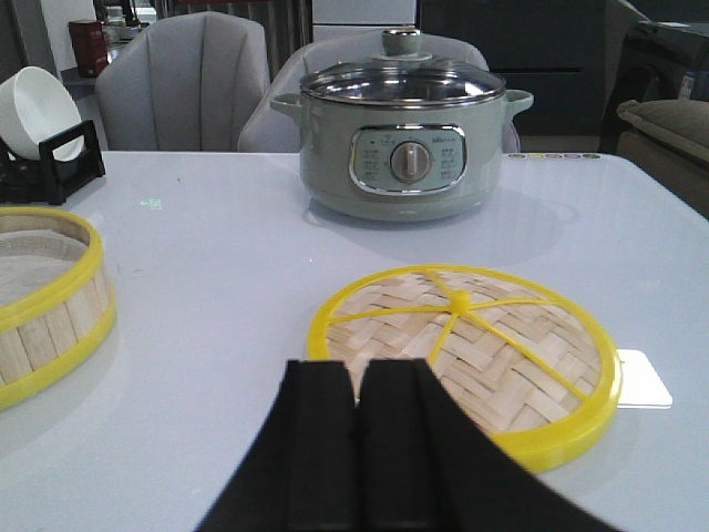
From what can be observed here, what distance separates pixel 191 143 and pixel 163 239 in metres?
1.052

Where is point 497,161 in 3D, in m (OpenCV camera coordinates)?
(0.168, -0.105, 0.626)

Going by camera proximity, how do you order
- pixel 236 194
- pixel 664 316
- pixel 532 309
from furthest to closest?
1. pixel 236 194
2. pixel 664 316
3. pixel 532 309

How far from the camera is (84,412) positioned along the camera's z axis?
361 millimetres

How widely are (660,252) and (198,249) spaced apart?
478 mm

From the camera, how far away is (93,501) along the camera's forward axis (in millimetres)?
300

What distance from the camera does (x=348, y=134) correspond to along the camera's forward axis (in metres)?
0.565

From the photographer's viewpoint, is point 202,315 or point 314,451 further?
point 202,315

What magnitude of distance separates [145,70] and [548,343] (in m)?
1.432

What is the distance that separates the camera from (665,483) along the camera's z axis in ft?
1.013

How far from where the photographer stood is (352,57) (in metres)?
1.014

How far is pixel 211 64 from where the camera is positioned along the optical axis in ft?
4.895

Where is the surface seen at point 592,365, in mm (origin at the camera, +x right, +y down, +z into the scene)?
(160, 75, 366)

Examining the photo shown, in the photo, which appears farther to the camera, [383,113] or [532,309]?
[383,113]

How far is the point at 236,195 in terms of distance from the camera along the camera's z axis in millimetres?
717

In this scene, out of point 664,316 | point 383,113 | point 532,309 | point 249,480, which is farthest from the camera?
point 383,113

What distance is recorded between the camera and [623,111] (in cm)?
165.1

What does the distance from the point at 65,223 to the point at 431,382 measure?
47.5 centimetres

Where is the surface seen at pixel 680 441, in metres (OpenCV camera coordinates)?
(0.202, 0.115, 0.336)

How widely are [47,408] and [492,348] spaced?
0.297 metres

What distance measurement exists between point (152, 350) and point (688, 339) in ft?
1.366

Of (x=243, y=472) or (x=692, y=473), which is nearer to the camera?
(x=243, y=472)

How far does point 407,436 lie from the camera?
9.1 centimetres
